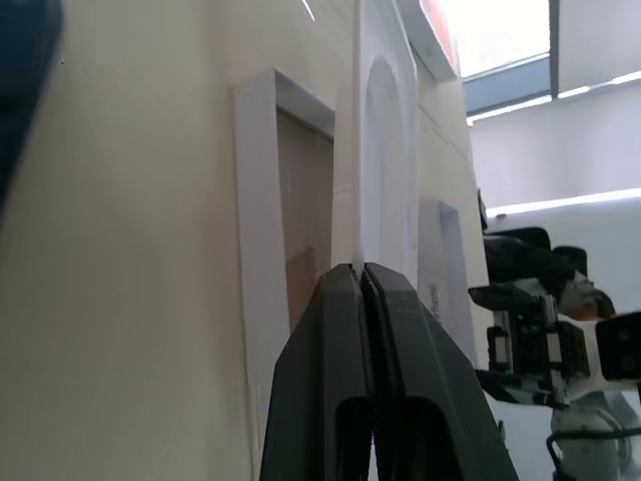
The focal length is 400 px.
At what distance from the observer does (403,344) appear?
66 mm

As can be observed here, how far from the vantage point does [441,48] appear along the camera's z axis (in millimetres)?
446

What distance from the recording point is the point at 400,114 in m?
0.180

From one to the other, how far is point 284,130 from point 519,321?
0.219m

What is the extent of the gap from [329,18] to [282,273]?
0.634 feet

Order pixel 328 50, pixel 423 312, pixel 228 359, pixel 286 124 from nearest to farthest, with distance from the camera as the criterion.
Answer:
1. pixel 423 312
2. pixel 228 359
3. pixel 286 124
4. pixel 328 50

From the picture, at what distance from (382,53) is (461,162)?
0.497 metres

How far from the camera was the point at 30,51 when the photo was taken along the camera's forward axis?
9.3 centimetres

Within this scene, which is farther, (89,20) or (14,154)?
(89,20)

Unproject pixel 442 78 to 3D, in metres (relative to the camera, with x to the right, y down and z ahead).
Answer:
(0.159, -0.215, 0.518)

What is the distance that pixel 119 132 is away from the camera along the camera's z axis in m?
0.123

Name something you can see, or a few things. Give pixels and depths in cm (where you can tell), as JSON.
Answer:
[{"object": "insert", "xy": [386, 170]}, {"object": "box", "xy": [263, 200], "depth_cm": 16.3}]

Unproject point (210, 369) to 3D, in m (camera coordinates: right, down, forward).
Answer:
(-0.040, 0.046, 0.141)

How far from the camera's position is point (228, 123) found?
16.7cm

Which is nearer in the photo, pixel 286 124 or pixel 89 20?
pixel 89 20

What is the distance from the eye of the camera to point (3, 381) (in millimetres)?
90

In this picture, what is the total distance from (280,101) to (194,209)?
0.275ft

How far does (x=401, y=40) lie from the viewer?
18.2 centimetres
